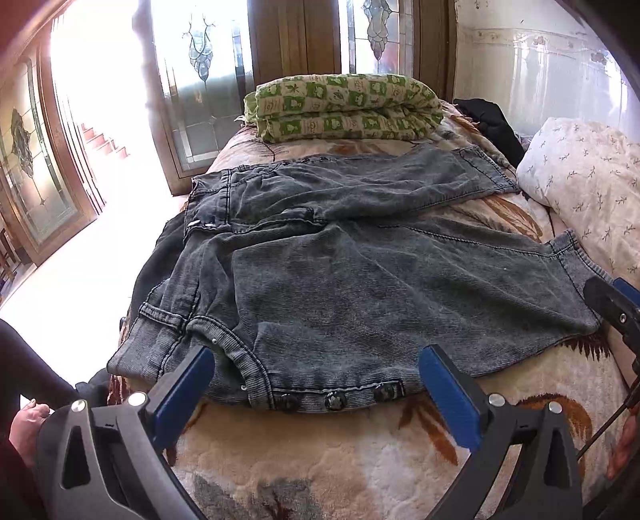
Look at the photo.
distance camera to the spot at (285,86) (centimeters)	38
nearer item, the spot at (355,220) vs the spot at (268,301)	spot at (268,301)
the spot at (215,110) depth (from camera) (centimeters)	96
